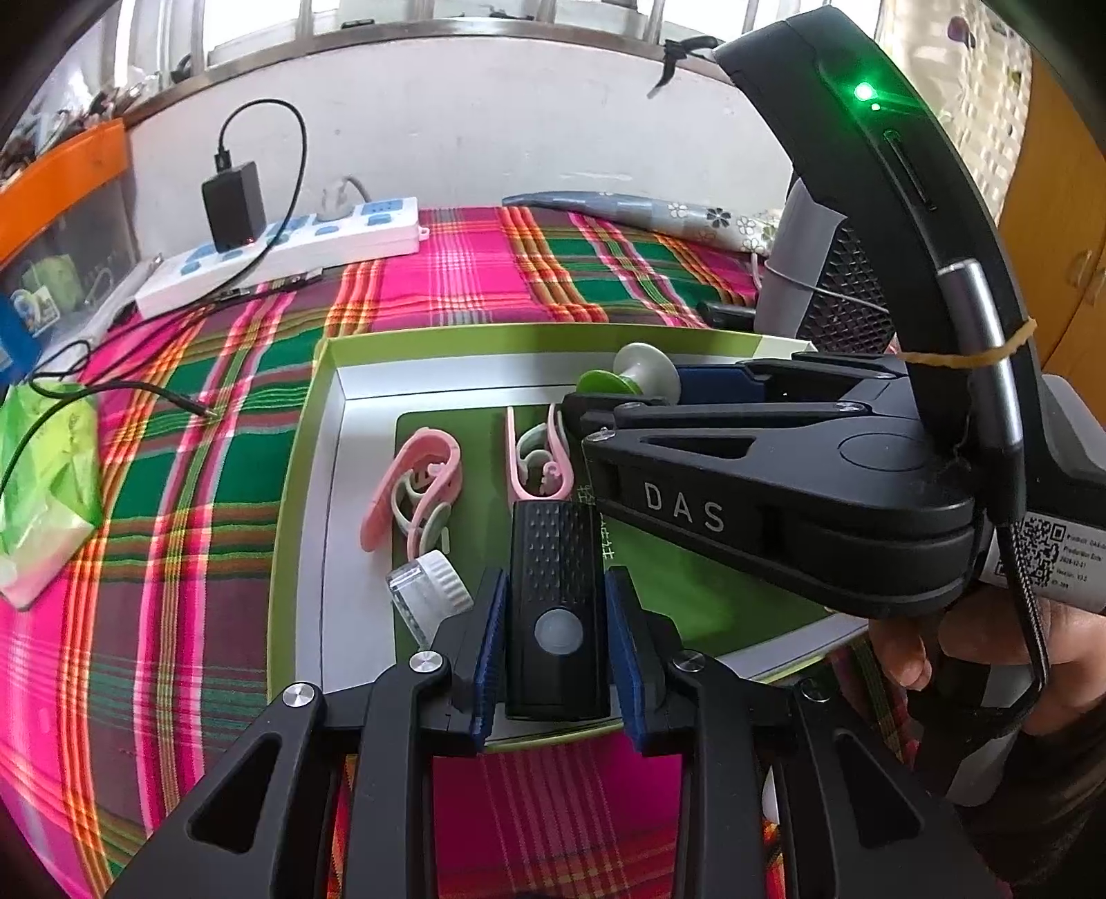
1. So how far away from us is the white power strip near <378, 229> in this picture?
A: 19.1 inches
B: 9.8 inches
B
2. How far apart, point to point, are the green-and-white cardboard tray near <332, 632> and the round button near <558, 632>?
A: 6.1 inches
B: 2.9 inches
B
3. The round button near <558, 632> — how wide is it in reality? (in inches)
0.5 inches
